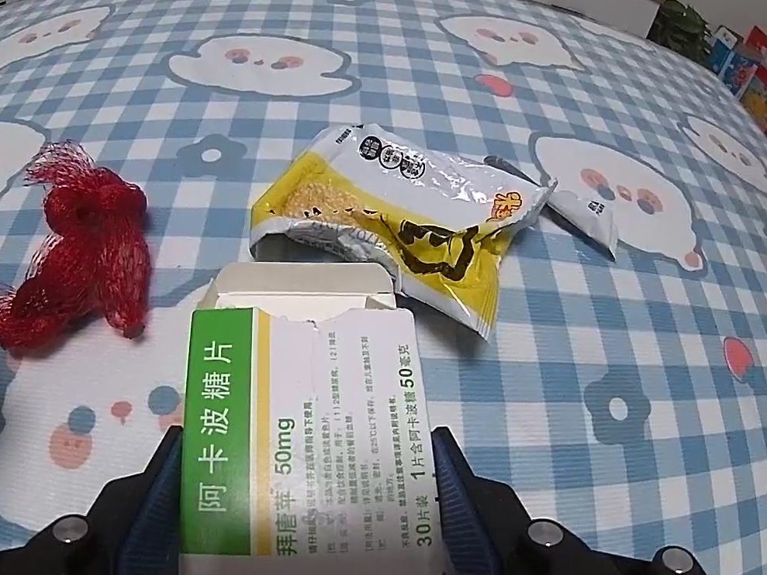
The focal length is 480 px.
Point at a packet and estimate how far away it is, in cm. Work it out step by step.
Pixel: (437, 218)
Endpoints: (285, 173), (502, 254)
Apparent size = sqrt((502 - 285)^2 + (254 - 173)^2) = 232 px
Actual size: about 8.3 cm
Depth = focal length * actual size / apparent size = 480 * 8.3 / 232 = 17.2 cm
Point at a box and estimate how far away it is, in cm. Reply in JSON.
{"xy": [312, 547], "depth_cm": 9.6}
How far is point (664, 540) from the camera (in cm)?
11.5
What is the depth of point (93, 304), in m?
0.14
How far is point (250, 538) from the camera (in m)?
0.10
